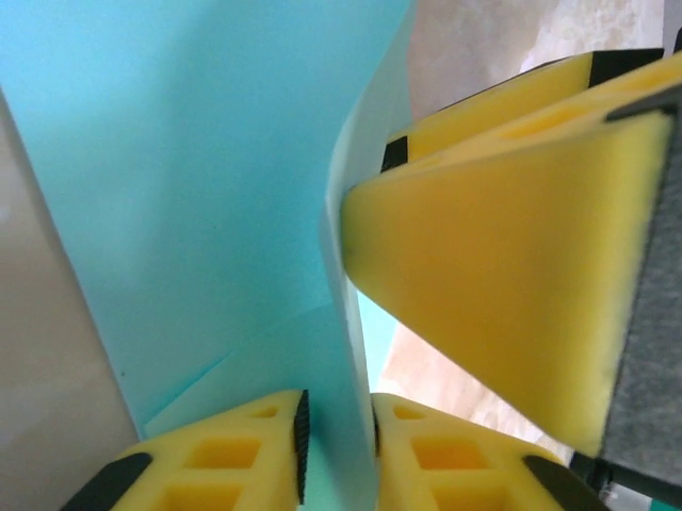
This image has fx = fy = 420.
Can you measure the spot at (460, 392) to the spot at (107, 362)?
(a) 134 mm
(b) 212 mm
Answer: a
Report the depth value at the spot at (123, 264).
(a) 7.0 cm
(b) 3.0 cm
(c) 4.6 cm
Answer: a
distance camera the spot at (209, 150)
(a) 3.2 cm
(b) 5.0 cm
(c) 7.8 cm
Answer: c
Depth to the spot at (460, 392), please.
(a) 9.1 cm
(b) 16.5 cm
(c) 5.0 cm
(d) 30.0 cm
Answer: b
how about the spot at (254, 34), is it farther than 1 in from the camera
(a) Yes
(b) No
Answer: a
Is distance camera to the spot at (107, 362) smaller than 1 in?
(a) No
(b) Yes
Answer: a
